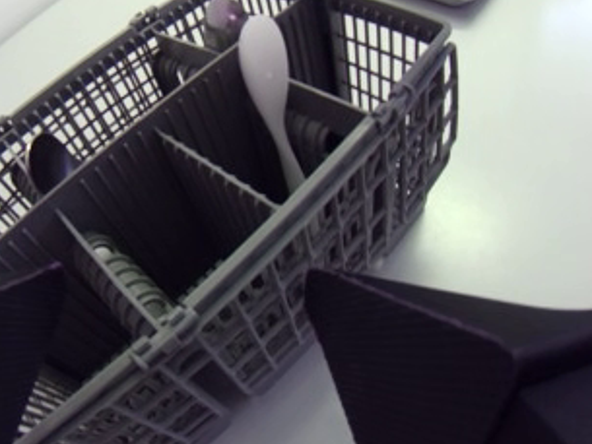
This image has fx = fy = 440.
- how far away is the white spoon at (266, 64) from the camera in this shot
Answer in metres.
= 0.175
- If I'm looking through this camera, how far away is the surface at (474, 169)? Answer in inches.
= 10.5
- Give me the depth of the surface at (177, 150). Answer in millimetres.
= 164
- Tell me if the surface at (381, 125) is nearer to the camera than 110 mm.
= No.
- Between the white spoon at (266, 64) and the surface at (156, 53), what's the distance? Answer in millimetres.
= 94
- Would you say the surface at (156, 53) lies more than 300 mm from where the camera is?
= No.
